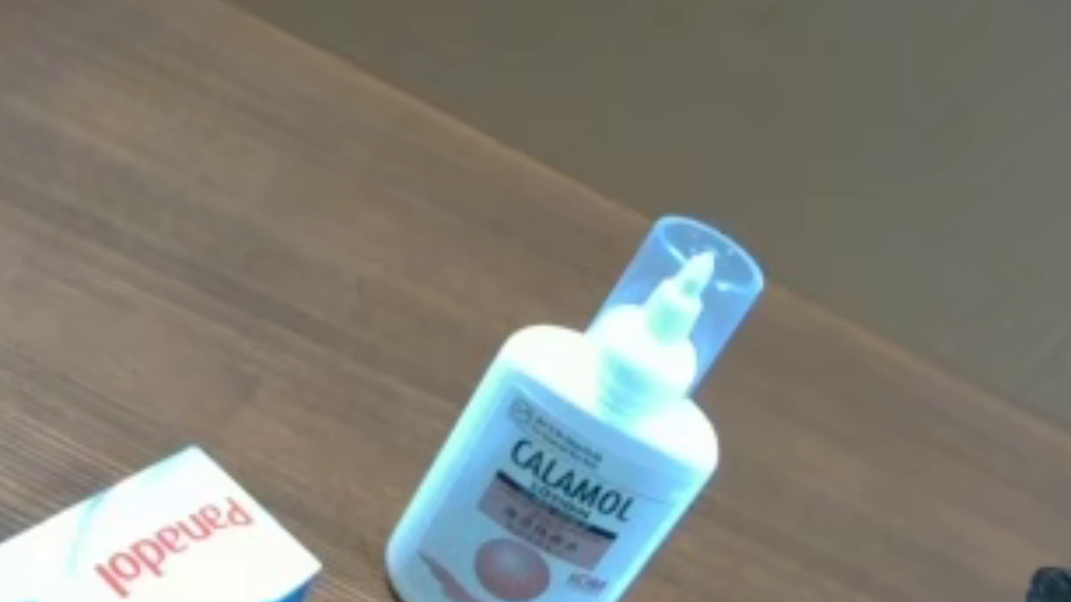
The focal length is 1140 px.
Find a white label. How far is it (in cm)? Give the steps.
Pixel: (551, 516)
Opposite edges: (459, 471), (617, 575)
Size in the image = sqrt((617 - 459)**2 + (575 - 471)**2) = 189 px
Physical size ~ 5.0 cm
Depth = focal length * physical size / size in the image = 1140 * 5.0 / 189 = 30.2 cm
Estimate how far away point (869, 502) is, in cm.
48.6
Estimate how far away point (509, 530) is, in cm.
30.0
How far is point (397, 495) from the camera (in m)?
0.365
